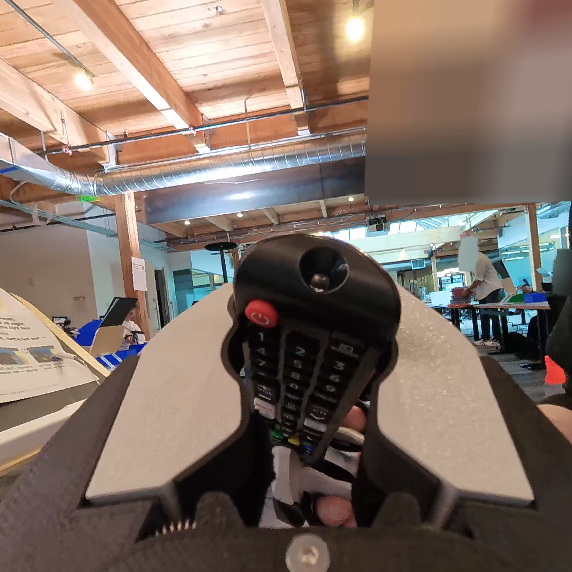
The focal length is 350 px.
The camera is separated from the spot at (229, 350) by 9.6 cm.
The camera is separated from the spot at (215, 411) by 7.4 cm.
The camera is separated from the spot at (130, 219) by 476.5 cm.
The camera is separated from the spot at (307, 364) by 11.2 cm.
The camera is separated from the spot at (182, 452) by 6.6 cm.
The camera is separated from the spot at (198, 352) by 9.2 cm.
